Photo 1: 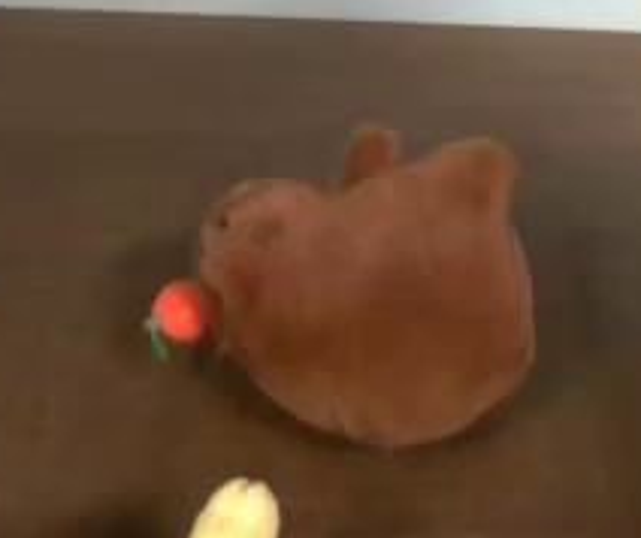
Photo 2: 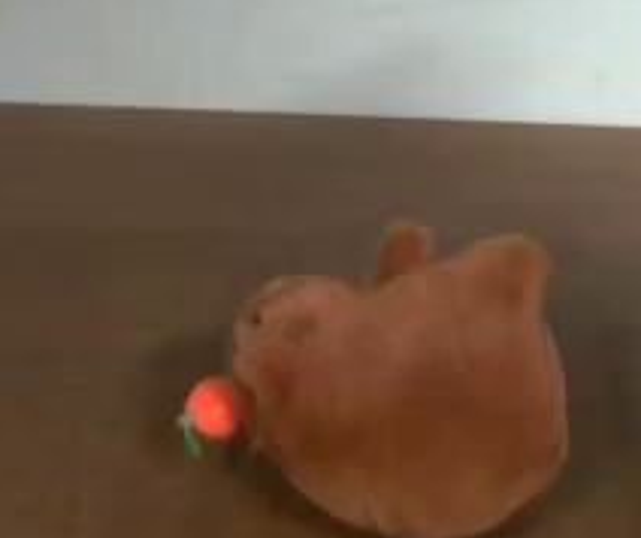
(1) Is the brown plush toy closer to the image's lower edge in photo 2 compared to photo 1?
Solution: yes
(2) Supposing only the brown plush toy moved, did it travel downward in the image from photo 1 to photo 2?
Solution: yes
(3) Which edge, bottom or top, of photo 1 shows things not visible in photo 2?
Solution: bottom
